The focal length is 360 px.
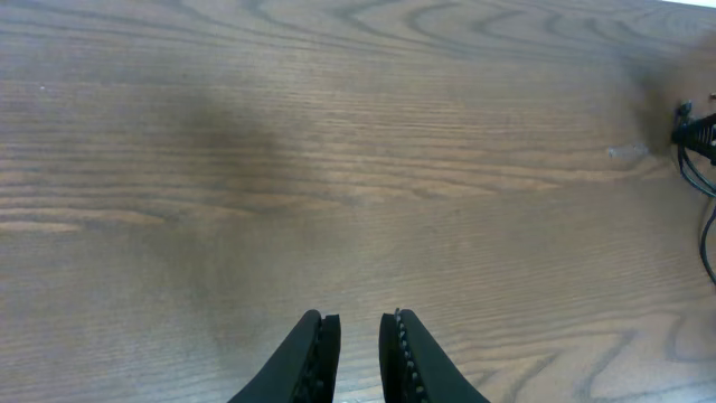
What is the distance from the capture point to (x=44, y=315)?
26.9 cm

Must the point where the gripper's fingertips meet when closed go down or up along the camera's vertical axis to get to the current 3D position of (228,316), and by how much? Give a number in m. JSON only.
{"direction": "down", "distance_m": 0.062}

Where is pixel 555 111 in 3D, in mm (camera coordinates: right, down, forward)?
(268, -125, 498)

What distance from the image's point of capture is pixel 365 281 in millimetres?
346

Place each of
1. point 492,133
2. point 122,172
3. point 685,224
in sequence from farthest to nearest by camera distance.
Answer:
point 685,224
point 492,133
point 122,172

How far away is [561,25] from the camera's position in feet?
1.864

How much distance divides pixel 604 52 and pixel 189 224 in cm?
65.3

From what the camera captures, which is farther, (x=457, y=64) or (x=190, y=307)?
(x=457, y=64)

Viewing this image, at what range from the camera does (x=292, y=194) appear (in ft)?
1.165

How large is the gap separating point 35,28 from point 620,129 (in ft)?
2.332

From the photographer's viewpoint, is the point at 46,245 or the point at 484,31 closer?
the point at 46,245

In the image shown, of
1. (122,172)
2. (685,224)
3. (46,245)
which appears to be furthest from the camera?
(685,224)

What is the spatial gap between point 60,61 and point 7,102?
0.058 m

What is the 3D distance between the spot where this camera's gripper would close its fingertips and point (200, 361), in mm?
249

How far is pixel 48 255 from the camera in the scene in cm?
28.3

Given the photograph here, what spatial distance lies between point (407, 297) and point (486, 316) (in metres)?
0.086

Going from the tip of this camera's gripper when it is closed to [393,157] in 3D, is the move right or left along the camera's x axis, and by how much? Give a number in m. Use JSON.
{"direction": "right", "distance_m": 0.036}

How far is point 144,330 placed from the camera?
0.284m

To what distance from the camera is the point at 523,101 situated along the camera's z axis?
1.600 ft

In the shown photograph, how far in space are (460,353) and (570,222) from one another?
219 mm

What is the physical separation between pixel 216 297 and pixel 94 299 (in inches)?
3.54

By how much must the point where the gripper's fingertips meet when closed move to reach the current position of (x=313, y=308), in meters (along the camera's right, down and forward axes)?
(-0.042, 0.061, 0.230)

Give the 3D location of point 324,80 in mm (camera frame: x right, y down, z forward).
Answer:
(-41, -138, 410)

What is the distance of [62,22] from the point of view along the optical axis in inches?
13.73

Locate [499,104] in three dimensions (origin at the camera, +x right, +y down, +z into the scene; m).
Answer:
(0.180, -0.127, 0.473)

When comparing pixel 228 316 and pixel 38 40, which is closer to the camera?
pixel 228 316

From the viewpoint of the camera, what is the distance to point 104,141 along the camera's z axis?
1.060 ft
